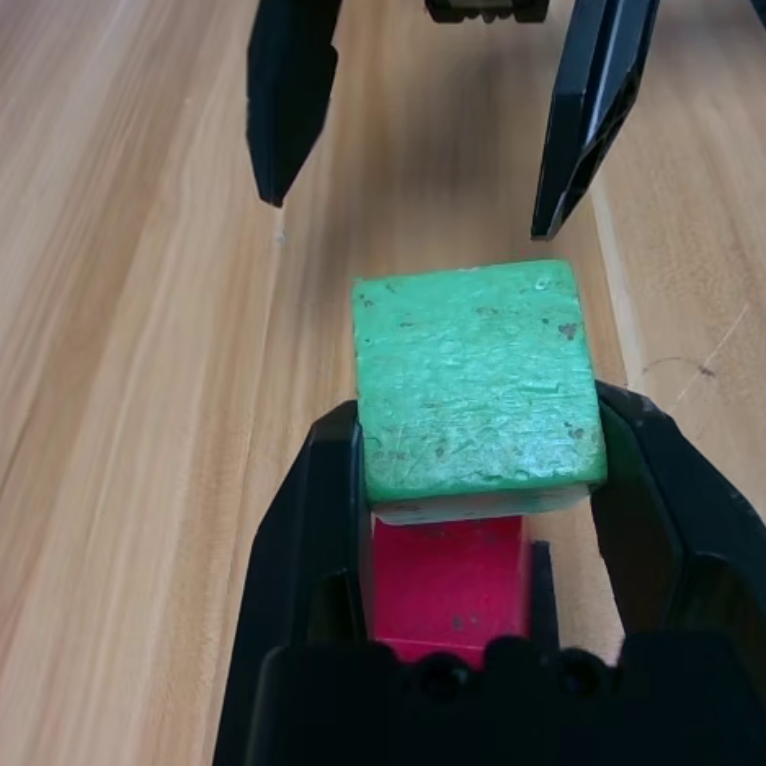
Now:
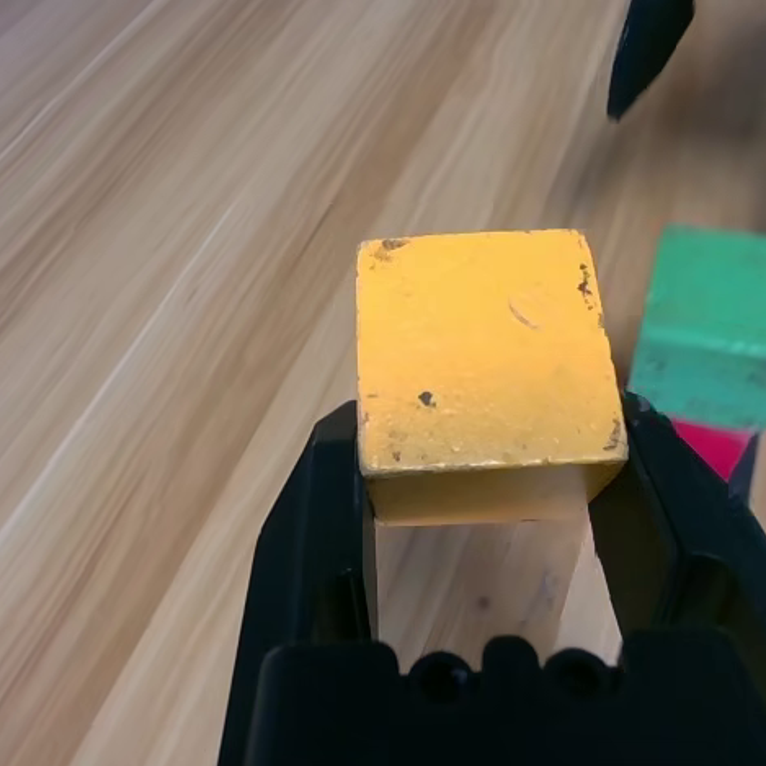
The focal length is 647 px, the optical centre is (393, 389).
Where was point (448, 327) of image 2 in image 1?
moved
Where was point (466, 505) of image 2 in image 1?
on the gripper
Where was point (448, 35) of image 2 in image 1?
[128, 169]
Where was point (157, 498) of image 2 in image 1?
out of view
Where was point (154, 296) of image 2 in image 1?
out of view
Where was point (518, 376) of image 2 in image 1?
moved
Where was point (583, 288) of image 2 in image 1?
moved
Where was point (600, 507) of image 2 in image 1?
on the gripper
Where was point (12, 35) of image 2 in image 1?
out of view
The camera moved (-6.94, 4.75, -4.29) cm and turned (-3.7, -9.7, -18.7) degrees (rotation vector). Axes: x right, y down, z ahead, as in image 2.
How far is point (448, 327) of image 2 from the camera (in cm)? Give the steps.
Same point in image 1: it moved, so can't triangulate
Depth ≈ 10.1 cm
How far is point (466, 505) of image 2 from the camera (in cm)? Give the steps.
Same point in image 1: it moves with the camera, so can't triangulate
Depth ≈ 11.1 cm
